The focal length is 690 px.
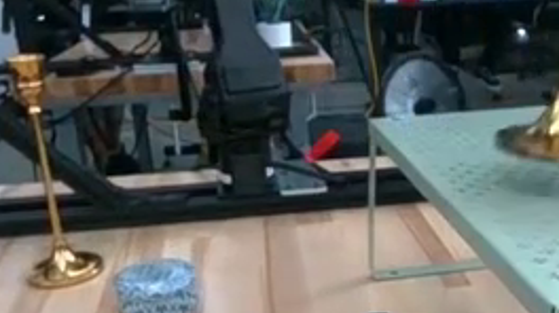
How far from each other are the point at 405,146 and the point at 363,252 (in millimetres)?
187

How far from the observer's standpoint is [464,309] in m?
0.514

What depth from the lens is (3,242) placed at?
73.0cm

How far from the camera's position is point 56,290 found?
0.607m

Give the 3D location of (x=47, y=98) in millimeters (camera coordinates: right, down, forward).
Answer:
(-546, -133, 1726)

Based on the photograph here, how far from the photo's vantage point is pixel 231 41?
0.712 m

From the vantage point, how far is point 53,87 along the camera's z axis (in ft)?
5.631

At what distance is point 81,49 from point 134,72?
354 millimetres

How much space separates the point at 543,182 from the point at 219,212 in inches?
16.70

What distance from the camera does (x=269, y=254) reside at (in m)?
0.648

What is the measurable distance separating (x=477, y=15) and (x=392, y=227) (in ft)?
13.456

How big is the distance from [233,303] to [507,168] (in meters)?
0.255

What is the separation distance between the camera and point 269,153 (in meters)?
0.756

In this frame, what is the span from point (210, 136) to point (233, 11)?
0.428ft

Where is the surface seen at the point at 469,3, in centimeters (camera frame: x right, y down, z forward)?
(112.3, -89.8, 410.2)

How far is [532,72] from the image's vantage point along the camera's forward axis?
15.096ft

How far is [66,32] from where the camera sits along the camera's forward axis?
2.043 metres

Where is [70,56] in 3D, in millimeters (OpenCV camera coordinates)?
(-554, -263, 1958)
